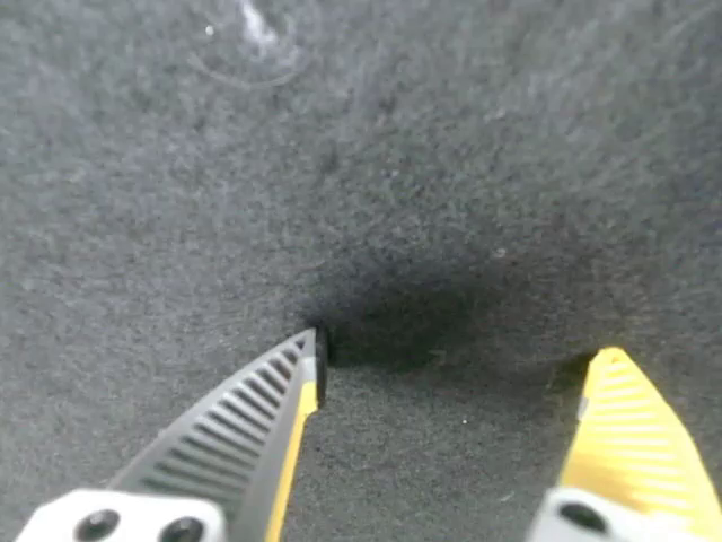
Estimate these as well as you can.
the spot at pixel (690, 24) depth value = 8.2 cm.
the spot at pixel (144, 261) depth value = 12.5 cm.
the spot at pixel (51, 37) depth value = 9.5 cm.
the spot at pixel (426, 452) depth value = 15.9 cm.
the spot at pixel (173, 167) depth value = 10.9 cm.
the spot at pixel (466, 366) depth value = 13.4 cm.
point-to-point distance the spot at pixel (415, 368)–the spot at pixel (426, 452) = 3.8 cm.
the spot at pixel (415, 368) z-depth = 13.7 cm.
